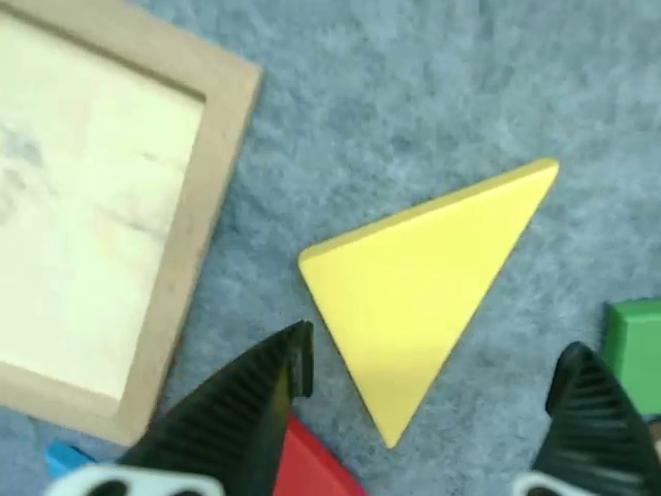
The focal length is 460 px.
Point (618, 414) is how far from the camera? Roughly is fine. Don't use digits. Eighty-seven millimetres.
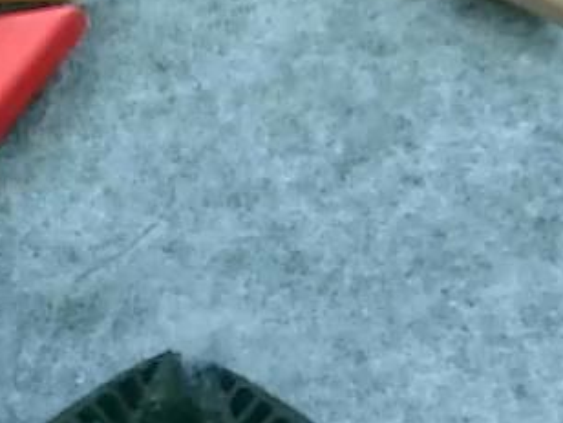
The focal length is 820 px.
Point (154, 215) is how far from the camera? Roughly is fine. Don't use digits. One hundred thirty-nine millimetres.
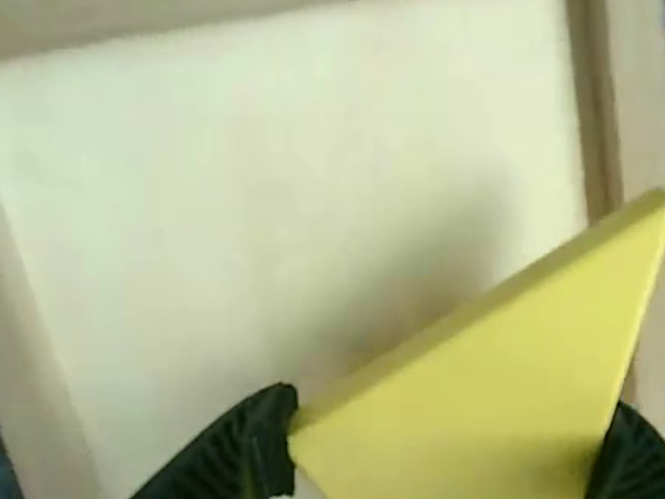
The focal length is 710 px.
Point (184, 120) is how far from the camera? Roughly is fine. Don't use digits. One hundred twenty-one millimetres.
